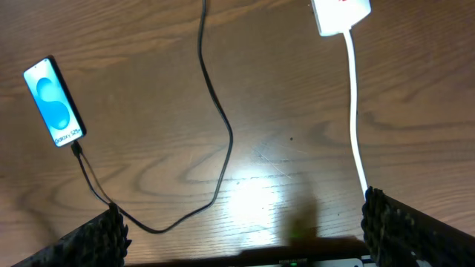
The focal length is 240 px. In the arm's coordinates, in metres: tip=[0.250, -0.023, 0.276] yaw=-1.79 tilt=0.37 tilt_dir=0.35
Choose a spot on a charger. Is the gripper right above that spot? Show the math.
Charger: pixel (338, 13)
Where the gripper would land: (274, 134)
Gap right in the picture ≈ 0.081 m
Gap up in the picture ≈ 0.162 m
Picture right, in the arm's axes = (cos(yaw), sin(yaw)) = (cos(-1.79), sin(-1.79)) = (-0.217, -0.976)
Picture up, in the arm's axes = (-sin(yaw), cos(yaw)) = (0.976, -0.217)
Move = gap right * picture right + gap up * picture up = 0.081 * (-0.217, -0.976) + 0.162 * (0.976, -0.217) = (0.141, -0.114) m
Target = tip + move = (0.250, -0.023) + (0.141, -0.114) = (0.391, -0.137) m
Distance to move = sqrt(0.141^2 + (-0.114)^2) = 0.181 m
Lined up (within 0.02 m)? 0.181 >= 0.02, so no
